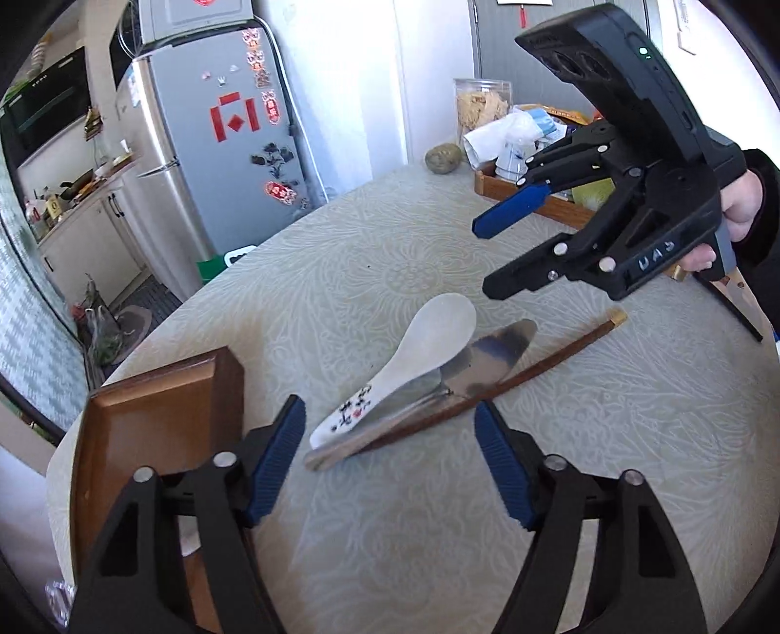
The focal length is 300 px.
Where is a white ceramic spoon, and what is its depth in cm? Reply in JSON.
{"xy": [439, 331], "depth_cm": 19.4}
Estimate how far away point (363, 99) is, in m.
0.615
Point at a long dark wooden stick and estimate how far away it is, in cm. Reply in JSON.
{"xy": [608, 326], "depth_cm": 18.4}
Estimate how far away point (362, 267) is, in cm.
26.9
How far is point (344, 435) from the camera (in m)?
0.165
